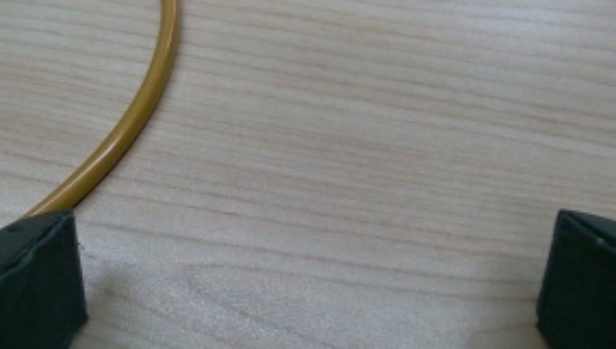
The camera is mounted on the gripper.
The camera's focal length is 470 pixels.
### Give me the range from the camera to the spot at 261,154.
5.5in.

### Estimate the true distance between the spot at 506,89 and the spot at 181,33.
4.2in.

### Could you tell me how far apart the spot at 367,118 and the spot at 332,146 really are?
0.6in.

### Distance of the spot at 578,295 from the lens?
3.4in.

### Report the depth value at the spot at 181,33.
6.3in.

### How far is the spot at 367,118 from me, looking through this camera?
5.8in.

### How far is the spot at 332,146 from me, looking through this camera?
5.6in.

